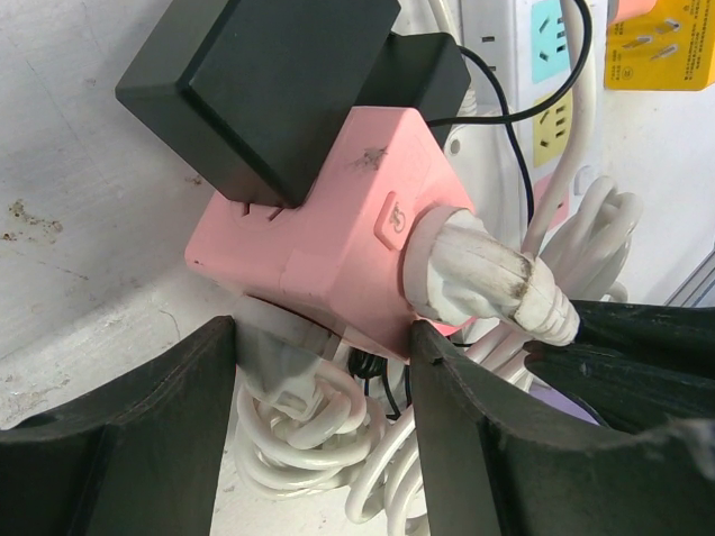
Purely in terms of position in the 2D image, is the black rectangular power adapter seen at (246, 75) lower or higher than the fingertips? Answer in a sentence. The black rectangular power adapter seen at (246, 75) is higher in the 2D image.
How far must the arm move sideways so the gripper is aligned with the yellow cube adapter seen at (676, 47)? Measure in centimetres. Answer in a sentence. In the left-right direction, the yellow cube adapter seen at (676, 47) is displaced from the claw by 20.1 cm to the right.
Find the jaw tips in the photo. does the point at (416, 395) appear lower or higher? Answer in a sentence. In the photo, the point at (416, 395) appears lower than the jaw tips.
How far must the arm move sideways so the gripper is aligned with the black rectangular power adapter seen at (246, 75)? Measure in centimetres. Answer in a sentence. In the left-right direction, the black rectangular power adapter seen at (246, 75) is displaced from the claw by 1.5 cm to the left.
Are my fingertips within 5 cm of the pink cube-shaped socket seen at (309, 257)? Yes.
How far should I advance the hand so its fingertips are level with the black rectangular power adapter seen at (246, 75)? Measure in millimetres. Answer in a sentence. The gripper's remaining advance to be level with the black rectangular power adapter seen at (246, 75) is 19 mm.
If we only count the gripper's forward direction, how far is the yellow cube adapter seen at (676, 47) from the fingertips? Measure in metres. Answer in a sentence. The remaining forward travel before the fingers are even with the yellow cube adapter seen at (676, 47) is 0.202 m.
